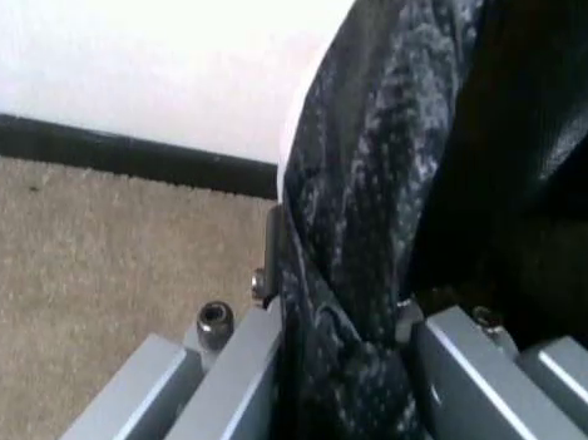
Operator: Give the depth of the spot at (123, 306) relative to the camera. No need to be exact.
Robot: 45 cm
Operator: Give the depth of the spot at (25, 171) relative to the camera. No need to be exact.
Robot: 47 cm
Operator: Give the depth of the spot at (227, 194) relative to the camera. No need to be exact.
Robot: 57 cm
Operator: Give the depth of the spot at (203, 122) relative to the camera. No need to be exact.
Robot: 48 cm
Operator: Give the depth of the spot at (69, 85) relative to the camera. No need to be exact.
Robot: 42 cm
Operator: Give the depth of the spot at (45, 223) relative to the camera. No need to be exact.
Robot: 45 cm
